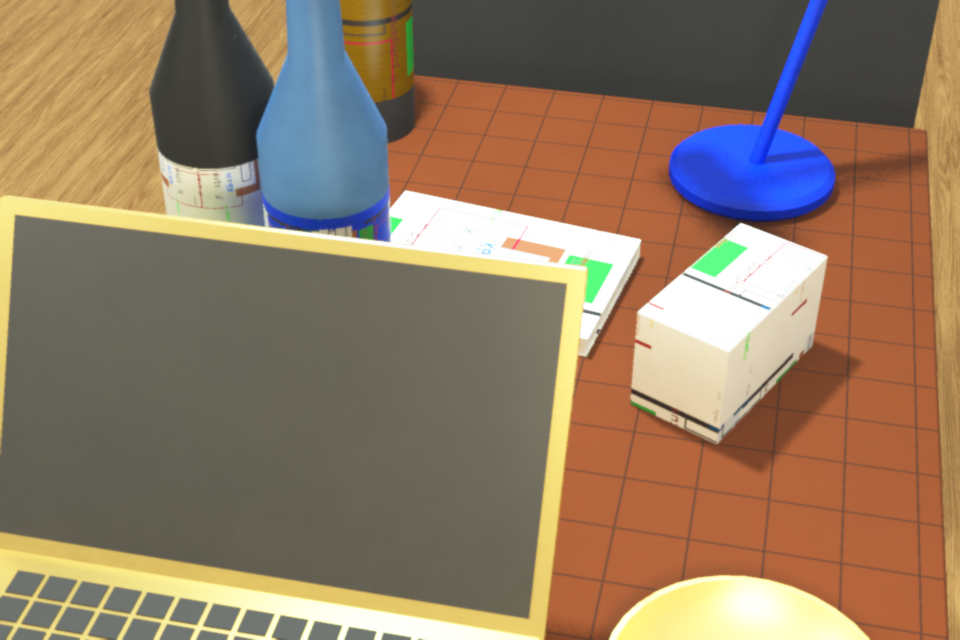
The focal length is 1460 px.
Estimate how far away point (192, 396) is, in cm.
79.1
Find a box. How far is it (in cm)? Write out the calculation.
Pixel: (726, 331)
Edge pixels: (646, 410), (803, 248)
Apparent size = √((803 − 646)² + (410 − 248)²) = 226 px
Physical size ≈ 14.9 cm
Depth = focal length × physical size / apparent size = 1460 × 14.9 / 226 = 96.3 cm
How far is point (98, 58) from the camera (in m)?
3.118
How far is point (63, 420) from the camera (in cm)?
80.7
